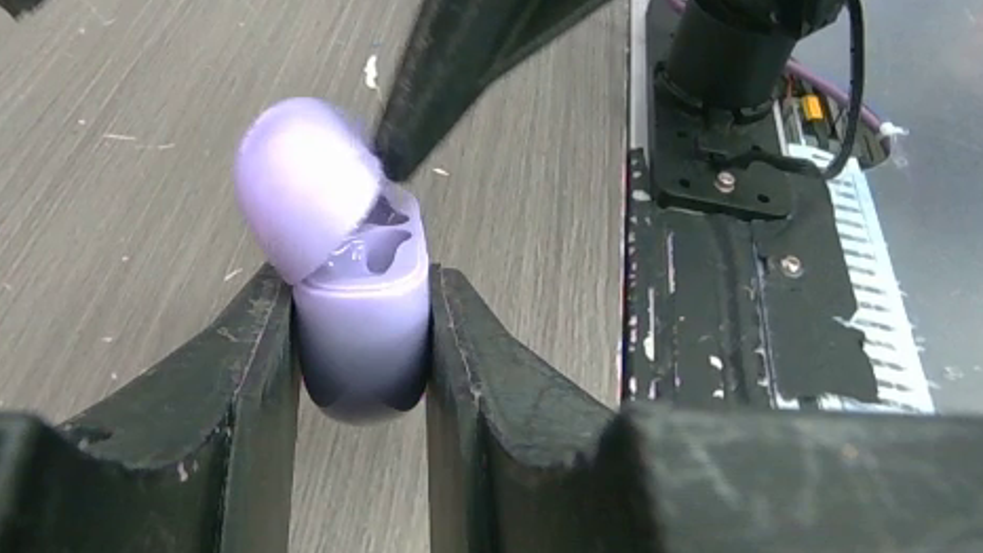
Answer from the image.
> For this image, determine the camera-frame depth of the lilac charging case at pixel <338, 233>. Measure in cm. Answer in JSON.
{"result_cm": 11.8}
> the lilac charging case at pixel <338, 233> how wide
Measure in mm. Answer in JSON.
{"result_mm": 22}
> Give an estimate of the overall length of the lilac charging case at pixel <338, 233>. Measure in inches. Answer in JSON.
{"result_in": 2.0}
